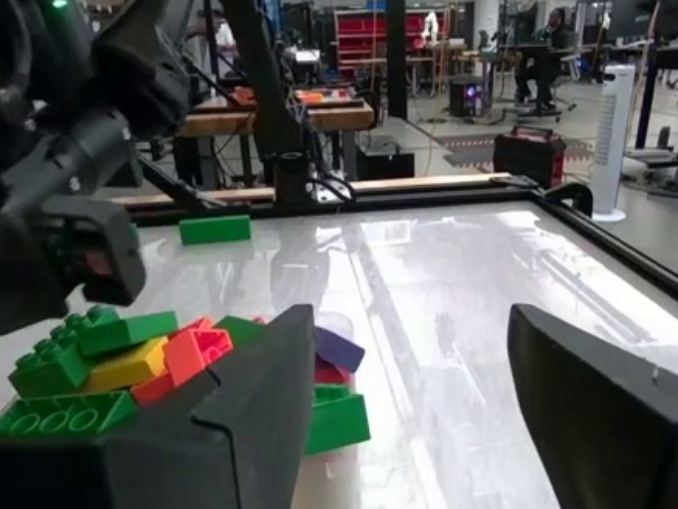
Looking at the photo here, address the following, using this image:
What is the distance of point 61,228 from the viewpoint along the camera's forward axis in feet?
0.757

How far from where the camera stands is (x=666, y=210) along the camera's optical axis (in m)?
3.108

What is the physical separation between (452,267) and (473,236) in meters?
0.106

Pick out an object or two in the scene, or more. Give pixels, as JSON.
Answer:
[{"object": "tub", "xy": [174, 373]}]

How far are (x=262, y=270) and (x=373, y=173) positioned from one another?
1795mm

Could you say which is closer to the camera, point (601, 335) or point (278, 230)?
point (601, 335)

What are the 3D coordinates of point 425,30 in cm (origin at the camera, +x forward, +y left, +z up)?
(435.6, -75.0, 193.5)

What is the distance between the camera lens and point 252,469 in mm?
66

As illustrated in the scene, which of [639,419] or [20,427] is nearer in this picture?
[639,419]

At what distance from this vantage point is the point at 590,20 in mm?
4224

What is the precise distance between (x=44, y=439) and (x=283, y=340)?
0.169ft

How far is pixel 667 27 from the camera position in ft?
9.912

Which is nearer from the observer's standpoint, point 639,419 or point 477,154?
point 639,419

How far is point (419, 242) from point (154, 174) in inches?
15.62

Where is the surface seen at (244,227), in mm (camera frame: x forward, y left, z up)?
(681, 125, 36)

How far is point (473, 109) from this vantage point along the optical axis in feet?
14.550

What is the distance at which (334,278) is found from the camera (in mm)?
560

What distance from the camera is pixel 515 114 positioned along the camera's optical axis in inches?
175.98
